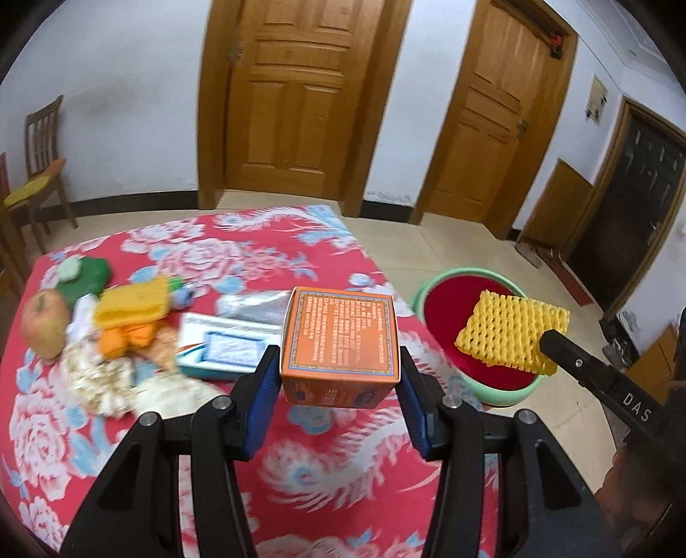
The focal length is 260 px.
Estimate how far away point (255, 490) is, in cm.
14.0
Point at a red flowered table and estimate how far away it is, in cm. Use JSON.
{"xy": [300, 472], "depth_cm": 15.8}
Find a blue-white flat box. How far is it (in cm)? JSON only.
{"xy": [227, 348], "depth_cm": 18.8}
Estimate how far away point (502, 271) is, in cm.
153.8
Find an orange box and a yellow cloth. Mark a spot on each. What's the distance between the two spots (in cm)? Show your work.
Orange box: pixel (341, 344), depth ≈ 10.4 cm
Yellow cloth: pixel (133, 305), depth ≈ 17.0 cm
Difference across the image ≈ 17.3 cm
Depth difference = 17.0 - 10.4 = 6.6 cm
Straight-line distance = √(difference across the image² + depth difference²) = √(17.3² + 6.6²) = 18.5 cm
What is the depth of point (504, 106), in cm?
130.0
